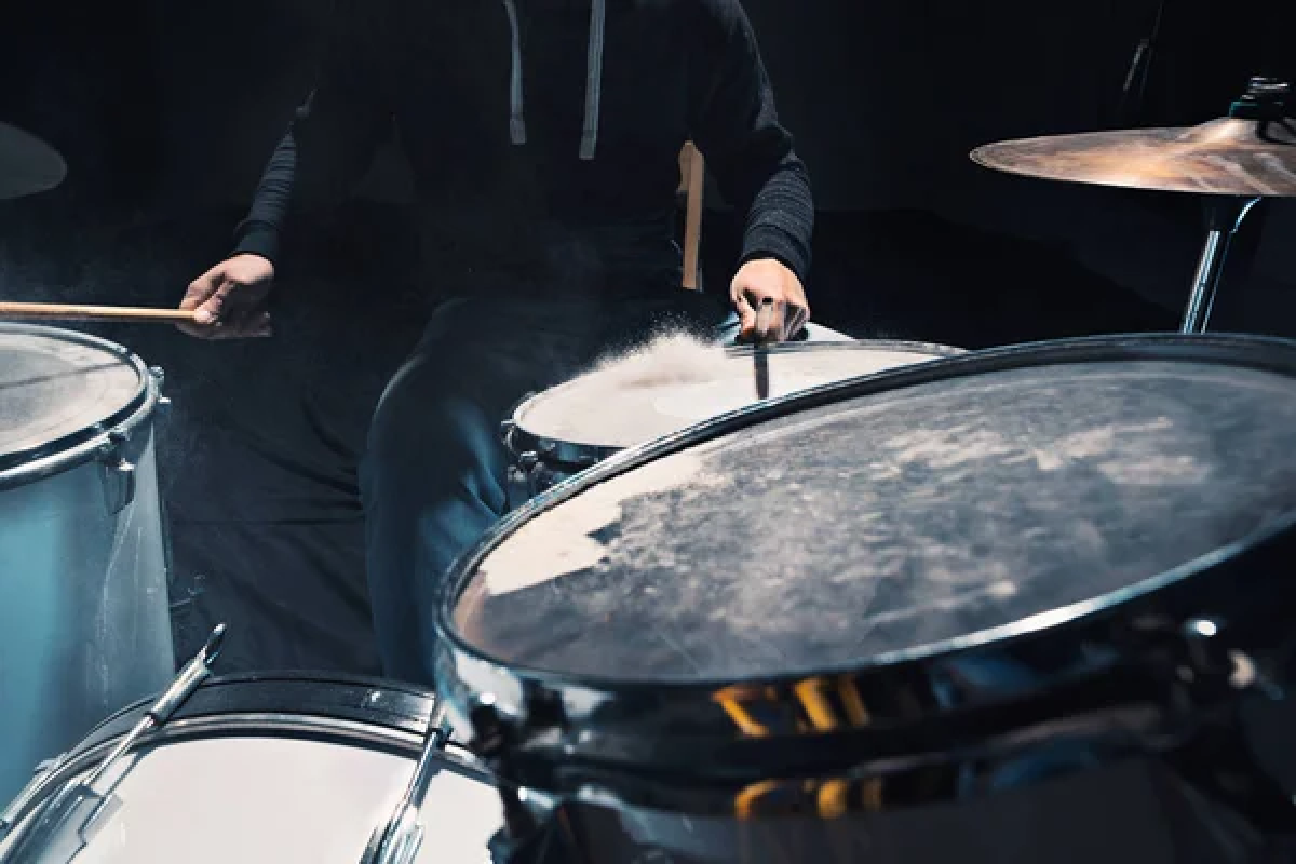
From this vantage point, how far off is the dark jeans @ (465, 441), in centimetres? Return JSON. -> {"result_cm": 143.8}
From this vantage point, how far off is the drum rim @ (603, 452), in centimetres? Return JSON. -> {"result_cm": 111.5}
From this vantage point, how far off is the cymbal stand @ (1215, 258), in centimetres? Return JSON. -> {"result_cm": 160.6}
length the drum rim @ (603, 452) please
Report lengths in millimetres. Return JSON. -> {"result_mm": 325}
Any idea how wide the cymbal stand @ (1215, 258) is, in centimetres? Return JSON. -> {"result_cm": 2.5}
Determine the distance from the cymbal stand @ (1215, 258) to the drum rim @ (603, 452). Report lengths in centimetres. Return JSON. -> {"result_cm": 78.9}
